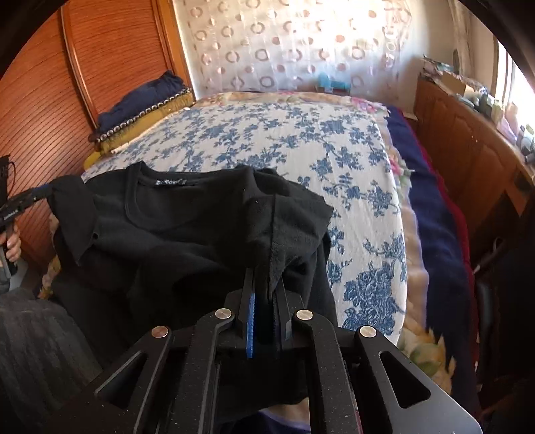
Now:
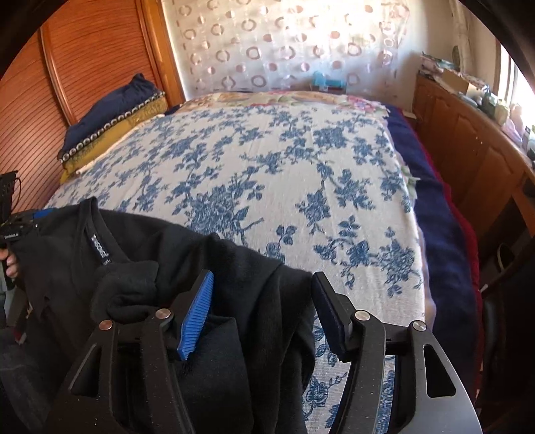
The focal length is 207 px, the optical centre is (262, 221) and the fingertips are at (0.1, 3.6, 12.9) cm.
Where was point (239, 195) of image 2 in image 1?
[269, 160]
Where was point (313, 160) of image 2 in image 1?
[320, 141]
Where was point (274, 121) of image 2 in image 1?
[289, 115]
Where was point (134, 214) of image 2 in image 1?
[186, 172]
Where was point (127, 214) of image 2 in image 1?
[179, 172]
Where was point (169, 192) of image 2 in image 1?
[213, 159]
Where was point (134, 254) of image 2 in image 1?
[191, 202]
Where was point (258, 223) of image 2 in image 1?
[285, 175]
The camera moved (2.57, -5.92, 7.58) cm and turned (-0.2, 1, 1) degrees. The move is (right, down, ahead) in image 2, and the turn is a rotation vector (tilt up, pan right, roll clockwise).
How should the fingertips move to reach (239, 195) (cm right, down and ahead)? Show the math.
In image 1: (269, 160)
Lens distortion: too large to triangulate
Estimated depth ≈ 19.5 cm
Right of the camera = (x − centre x) × depth ÷ focal length = (239 − 262) × 19.5 ÷ 207 = -2.2 cm
Down from the camera = (y − centre y) × depth ÷ focal length = (195 − 221) × 19.5 ÷ 207 = -2.4 cm
Offset = (right, down, depth) − fingertips = (-2.2, -2.4, 19.5) − (0.1, 3.6, 12.9) = (-2.3, -6.0, 6.6) cm
Between the fingers? no
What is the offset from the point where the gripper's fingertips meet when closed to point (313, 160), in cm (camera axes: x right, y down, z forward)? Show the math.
In image 1: (320, 141)
Lens distortion: too large to triangulate
Estimated depth ≈ 21.8 cm
Right of the camera ≈ 5.7 cm
Down from the camera ≈ -6.8 cm
Offset = (right, down, depth) − fingertips = (5.7, -6.8, 21.8) − (0.1, 3.6, 12.9) = (5.6, -10.4, 8.9) cm
Between the fingers? no
